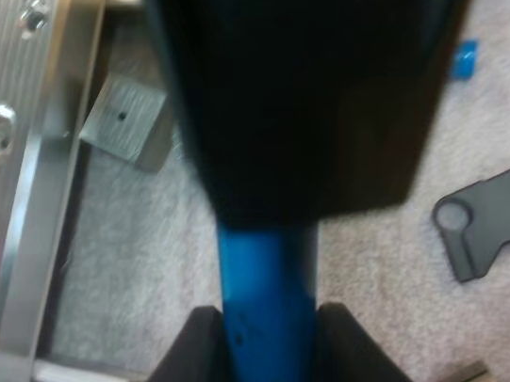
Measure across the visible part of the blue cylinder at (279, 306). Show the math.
Real size ≈ 1.4 cm
Edges: (222, 306), (315, 306)
Size in the image = 315 − 222 = 93 px
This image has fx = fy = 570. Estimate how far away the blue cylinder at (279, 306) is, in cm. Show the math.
Depth = focal length × real size ÷ size in the image = 570 × 1.4 ÷ 93 = 8.6 cm
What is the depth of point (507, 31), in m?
0.283
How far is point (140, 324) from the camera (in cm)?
31.5
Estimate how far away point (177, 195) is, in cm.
32.3
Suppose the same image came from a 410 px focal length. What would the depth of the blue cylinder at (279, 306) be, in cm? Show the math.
Depth = focal length × real size ÷ size in the image = 410 × 1.4 ÷ 93 = 6.2 cm
